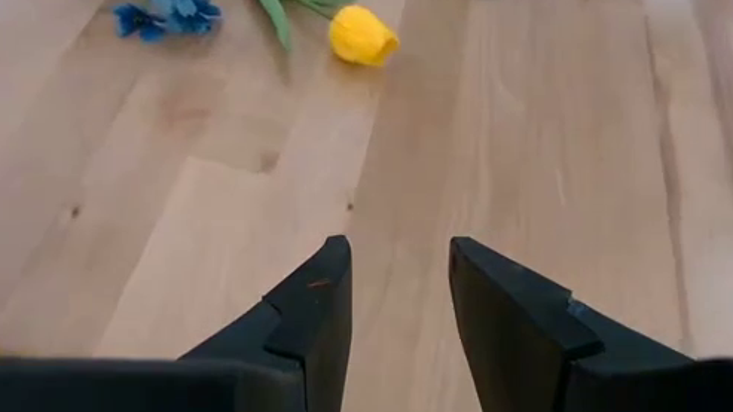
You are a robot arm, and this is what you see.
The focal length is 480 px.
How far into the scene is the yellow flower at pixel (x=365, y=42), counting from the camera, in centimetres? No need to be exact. 29 centimetres
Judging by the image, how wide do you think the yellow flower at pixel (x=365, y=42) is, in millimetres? 41 millimetres
